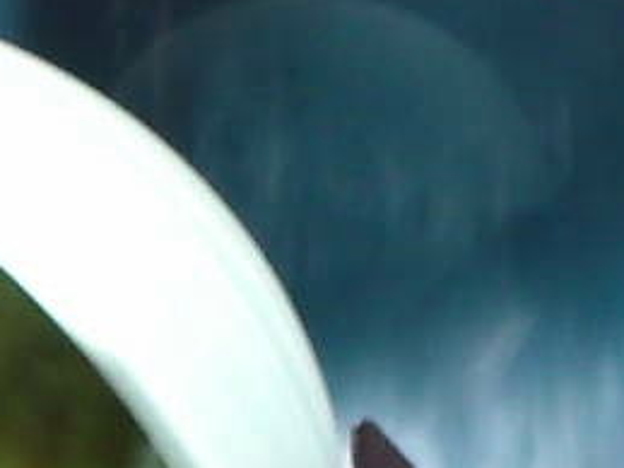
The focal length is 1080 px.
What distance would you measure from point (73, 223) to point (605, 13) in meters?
0.10

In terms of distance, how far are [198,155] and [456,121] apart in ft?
0.15

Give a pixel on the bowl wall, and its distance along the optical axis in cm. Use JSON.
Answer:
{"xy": [201, 324], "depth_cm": 10.2}

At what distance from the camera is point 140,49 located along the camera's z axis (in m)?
0.19

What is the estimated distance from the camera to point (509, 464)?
186 millimetres

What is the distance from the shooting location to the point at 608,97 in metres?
0.17

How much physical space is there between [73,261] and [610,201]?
0.327 ft

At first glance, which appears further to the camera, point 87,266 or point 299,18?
point 299,18

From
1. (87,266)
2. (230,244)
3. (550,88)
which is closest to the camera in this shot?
(87,266)

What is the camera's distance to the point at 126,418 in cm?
11.3

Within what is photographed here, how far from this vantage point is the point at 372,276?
0.610 ft

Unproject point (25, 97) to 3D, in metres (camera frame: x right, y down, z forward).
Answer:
(-0.030, -0.014, 0.115)

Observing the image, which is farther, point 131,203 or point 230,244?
point 230,244

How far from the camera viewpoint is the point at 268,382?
0.11 metres

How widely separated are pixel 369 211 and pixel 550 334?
36mm

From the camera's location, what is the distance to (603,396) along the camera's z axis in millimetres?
179

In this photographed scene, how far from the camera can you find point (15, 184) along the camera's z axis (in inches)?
4.21

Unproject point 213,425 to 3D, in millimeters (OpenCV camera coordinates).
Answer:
(-9, 17, 97)
